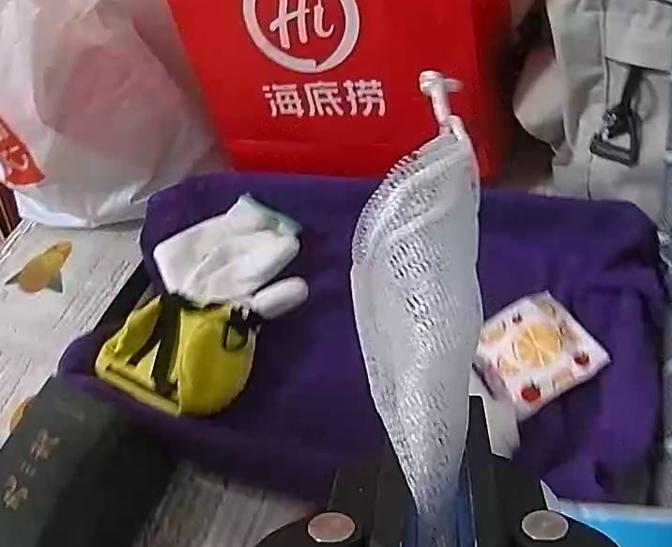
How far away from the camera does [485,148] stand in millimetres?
381

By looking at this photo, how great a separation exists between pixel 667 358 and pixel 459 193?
0.698 feet

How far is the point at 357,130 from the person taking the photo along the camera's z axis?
403mm

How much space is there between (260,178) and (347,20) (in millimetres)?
145

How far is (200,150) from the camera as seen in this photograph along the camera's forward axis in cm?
49.3

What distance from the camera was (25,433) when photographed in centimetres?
28.3

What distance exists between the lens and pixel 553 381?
283 mm

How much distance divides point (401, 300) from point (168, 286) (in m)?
0.31

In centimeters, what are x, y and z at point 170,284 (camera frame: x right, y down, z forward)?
(-11.5, 0.8, 38.8)

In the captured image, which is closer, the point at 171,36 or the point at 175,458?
the point at 175,458

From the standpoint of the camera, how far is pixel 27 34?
0.35 m

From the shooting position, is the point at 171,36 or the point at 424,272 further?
the point at 171,36

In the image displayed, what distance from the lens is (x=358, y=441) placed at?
0.982 ft

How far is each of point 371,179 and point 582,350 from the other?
7.61 inches

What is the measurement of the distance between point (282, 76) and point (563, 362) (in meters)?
0.27

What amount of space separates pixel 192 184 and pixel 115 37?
0.14 metres

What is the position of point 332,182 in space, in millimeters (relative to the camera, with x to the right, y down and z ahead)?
(-3, -65, 413)

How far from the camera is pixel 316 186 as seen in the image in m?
0.42

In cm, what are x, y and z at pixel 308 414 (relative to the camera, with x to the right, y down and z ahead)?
(-1.7, 7.8, 31.9)

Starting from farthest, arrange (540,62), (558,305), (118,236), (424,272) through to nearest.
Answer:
1. (118,236)
2. (540,62)
3. (558,305)
4. (424,272)

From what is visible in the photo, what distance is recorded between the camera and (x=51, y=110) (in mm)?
392

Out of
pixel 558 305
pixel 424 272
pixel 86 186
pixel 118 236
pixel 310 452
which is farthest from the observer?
pixel 118 236

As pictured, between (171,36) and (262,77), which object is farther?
(171,36)
